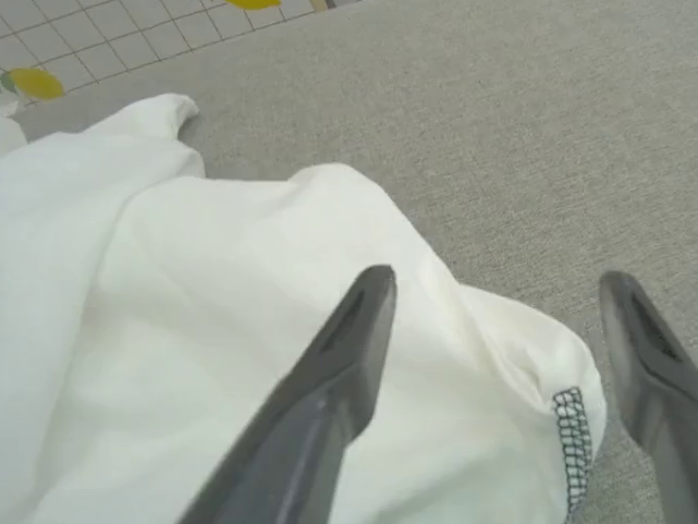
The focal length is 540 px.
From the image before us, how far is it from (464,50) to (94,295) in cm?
22.3

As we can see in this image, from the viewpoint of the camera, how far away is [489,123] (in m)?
0.254

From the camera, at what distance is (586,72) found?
0.853 feet

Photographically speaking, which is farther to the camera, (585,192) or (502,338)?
(585,192)

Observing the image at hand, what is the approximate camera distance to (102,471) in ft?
0.540

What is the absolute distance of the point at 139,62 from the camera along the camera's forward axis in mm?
889

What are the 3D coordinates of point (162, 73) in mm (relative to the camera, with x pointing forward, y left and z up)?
(375, 117, 122)

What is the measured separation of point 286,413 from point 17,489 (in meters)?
0.121

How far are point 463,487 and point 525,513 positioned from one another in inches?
0.73

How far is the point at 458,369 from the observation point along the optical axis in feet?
0.484

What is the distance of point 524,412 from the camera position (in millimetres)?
141

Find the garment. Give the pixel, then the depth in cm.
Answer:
[108,333], 18.7 cm

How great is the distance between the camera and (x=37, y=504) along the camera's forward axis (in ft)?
0.538

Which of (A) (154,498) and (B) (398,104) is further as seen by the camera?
(B) (398,104)

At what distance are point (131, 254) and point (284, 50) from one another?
21.5 cm

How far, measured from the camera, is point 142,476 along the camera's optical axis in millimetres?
161

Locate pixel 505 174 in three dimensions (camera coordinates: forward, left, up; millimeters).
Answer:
(232, -70, 39)

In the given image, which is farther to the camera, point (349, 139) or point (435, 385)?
point (349, 139)
